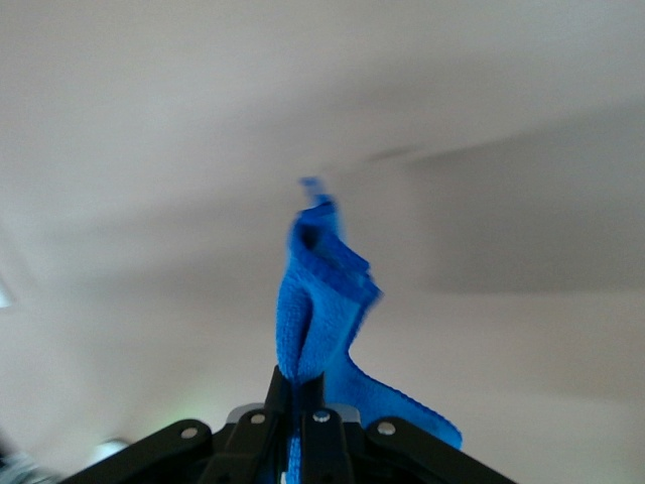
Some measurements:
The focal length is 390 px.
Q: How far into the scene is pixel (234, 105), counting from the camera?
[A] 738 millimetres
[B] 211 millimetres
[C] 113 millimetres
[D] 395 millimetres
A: D
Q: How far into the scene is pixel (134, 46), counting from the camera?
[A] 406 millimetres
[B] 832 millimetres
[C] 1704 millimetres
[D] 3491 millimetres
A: A
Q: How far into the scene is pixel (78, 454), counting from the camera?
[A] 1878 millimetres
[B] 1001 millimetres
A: B
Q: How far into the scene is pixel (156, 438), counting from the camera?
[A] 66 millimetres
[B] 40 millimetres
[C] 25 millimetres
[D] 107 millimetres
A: D
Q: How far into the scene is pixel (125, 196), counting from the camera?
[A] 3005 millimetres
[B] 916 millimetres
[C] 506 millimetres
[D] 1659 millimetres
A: C
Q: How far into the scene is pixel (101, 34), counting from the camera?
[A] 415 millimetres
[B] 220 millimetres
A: A
